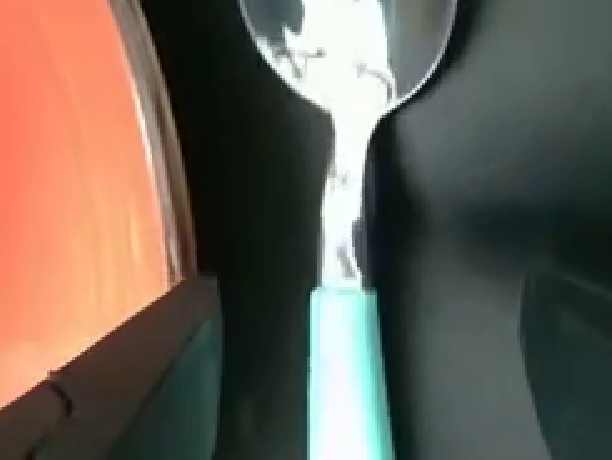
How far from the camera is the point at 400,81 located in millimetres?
115

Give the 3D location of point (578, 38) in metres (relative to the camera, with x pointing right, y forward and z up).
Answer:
(0.037, 0.108, 0.026)

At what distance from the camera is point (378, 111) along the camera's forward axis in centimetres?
11.7

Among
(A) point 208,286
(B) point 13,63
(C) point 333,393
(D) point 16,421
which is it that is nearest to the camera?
(D) point 16,421

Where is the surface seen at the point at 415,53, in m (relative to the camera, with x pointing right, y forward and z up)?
(0.016, 0.113, 0.025)

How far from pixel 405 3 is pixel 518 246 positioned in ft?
0.125

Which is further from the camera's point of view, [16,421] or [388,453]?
[388,453]

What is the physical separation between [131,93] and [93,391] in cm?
6.6

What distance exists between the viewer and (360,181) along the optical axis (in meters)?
0.121

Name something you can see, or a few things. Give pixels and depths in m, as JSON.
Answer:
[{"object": "teal handle", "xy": [348, 443], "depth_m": 0.123}]

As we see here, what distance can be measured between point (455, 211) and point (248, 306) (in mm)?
41

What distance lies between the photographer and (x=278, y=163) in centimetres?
13.4

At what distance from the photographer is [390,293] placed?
0.417 ft

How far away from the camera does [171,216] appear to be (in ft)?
0.399

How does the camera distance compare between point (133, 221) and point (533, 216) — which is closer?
point (533, 216)

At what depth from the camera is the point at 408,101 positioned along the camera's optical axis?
0.395ft

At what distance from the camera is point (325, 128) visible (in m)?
0.129
